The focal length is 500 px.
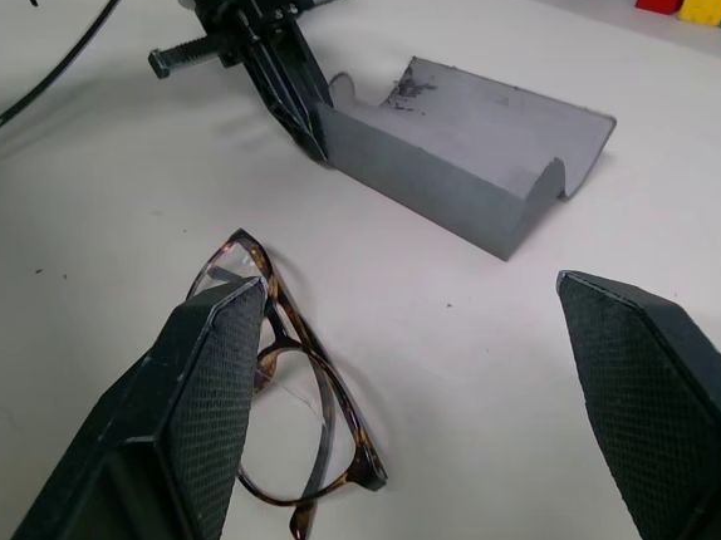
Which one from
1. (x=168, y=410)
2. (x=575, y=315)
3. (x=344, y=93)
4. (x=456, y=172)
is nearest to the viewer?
(x=168, y=410)

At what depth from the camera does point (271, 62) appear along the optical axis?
0.911ft

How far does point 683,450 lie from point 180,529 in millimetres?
66

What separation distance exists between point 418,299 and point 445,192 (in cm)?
6.0

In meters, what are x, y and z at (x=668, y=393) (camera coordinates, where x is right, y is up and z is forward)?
(0.041, -0.017, 0.066)

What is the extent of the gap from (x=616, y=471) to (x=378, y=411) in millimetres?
110

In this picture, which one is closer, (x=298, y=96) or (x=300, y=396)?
(x=300, y=396)

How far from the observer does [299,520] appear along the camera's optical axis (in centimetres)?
15.4

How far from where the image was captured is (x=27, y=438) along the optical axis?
0.174 meters

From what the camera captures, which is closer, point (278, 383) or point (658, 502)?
point (658, 502)

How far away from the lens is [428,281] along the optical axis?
9.03 inches

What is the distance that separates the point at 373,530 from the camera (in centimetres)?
15.2

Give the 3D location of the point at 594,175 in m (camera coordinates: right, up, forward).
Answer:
(0.137, 0.055, 0.286)

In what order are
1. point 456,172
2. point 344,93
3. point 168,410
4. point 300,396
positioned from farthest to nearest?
point 344,93, point 456,172, point 300,396, point 168,410

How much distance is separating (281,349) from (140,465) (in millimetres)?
128

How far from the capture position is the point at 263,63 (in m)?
0.276

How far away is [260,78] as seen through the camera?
0.921 ft

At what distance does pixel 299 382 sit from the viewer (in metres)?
0.191

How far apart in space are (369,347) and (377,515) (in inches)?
2.59

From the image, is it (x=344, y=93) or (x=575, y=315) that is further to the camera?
(x=344, y=93)

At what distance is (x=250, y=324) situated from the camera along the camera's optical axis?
93mm

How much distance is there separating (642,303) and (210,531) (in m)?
0.072

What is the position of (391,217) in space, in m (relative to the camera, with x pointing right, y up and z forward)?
(0.017, 0.028, 0.263)
